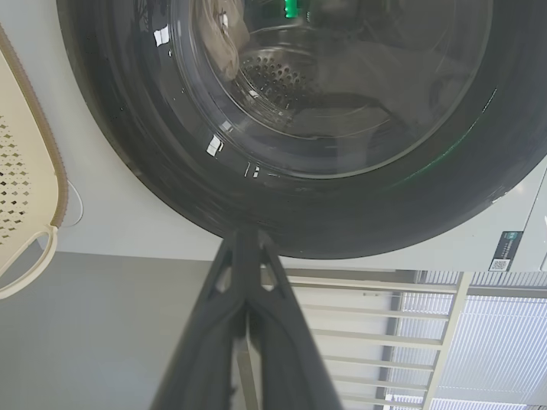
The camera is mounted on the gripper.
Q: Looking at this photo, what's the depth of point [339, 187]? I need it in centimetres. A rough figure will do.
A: Around 41 cm.
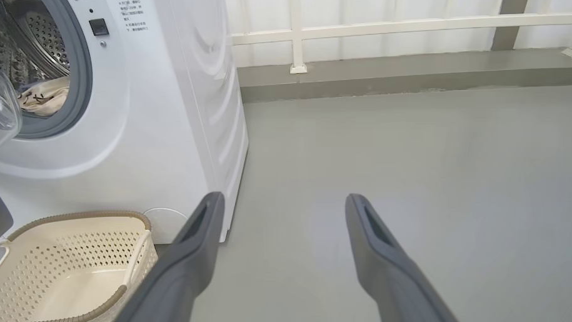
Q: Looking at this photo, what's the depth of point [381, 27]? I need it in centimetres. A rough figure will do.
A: Around 120 cm.
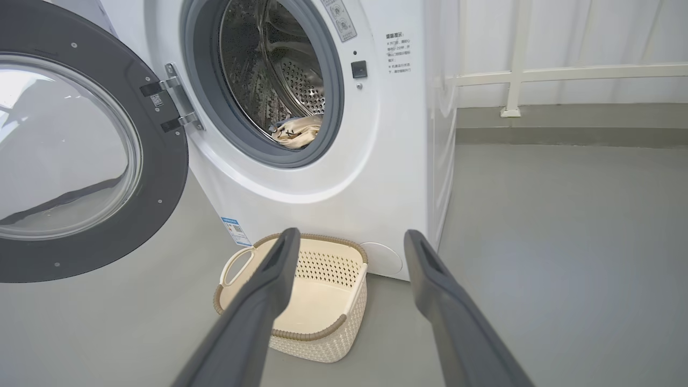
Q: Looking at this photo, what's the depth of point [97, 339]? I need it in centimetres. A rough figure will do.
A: Around 63 cm.
